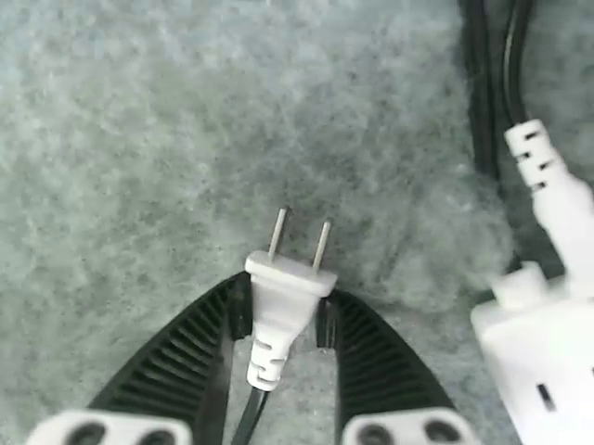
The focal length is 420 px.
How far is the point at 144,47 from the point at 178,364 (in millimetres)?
77

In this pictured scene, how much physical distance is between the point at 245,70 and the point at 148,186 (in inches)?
1.63

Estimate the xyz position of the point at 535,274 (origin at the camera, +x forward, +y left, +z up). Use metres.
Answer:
(0.093, -0.051, -0.011)

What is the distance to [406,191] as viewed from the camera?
0.099m

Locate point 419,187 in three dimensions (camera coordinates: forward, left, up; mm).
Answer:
(98, -27, 8)

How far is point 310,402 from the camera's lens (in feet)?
0.407

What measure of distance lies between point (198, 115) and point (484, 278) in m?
0.081

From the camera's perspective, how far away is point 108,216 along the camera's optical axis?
120mm

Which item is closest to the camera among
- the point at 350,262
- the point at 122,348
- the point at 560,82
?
the point at 560,82

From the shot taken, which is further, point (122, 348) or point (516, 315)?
point (122, 348)

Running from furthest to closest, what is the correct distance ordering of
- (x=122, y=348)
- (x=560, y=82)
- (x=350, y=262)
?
(x=122, y=348) → (x=350, y=262) → (x=560, y=82)

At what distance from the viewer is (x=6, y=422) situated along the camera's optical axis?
15.3cm

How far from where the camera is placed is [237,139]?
4.15 inches

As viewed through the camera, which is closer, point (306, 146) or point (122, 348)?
point (306, 146)

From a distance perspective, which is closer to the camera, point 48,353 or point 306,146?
point 306,146

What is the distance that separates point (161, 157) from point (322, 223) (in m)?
0.047

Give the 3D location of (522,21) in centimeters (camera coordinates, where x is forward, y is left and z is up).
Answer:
(8.4, -4.3, 4.1)

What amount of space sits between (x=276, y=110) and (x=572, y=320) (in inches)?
3.15

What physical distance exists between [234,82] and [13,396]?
0.451 ft

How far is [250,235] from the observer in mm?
111

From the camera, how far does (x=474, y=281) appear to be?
101 mm

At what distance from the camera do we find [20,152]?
0.399ft

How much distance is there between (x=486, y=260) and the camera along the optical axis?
0.325 ft
